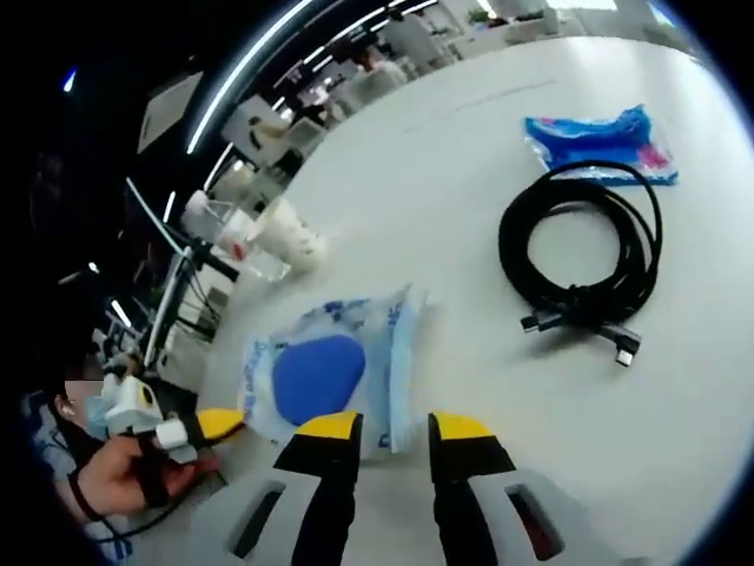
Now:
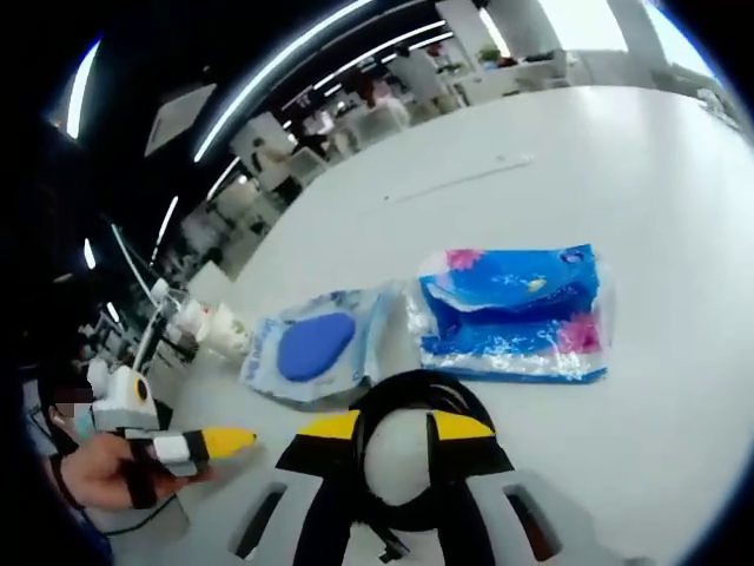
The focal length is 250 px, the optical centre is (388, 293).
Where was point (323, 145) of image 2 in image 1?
[321, 115]
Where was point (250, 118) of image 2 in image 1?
[239, 103]
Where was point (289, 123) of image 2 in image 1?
[280, 102]
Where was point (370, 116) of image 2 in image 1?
[368, 79]
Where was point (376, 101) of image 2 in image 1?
[373, 66]
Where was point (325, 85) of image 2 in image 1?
[315, 58]
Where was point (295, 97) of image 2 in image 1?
[285, 73]
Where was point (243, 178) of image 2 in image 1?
[238, 164]
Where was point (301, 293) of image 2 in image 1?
[366, 190]
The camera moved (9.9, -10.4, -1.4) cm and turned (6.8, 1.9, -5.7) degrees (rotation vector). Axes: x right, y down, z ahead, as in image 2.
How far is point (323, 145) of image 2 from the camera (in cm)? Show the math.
Match in image 1: (321, 115)
Lens distortion: too large to triangulate
Estimated depth ≈ 251.3 cm
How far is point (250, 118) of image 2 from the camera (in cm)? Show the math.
Match in image 1: (239, 103)
Lens distortion: too large to triangulate
Estimated depth ≈ 263.6 cm
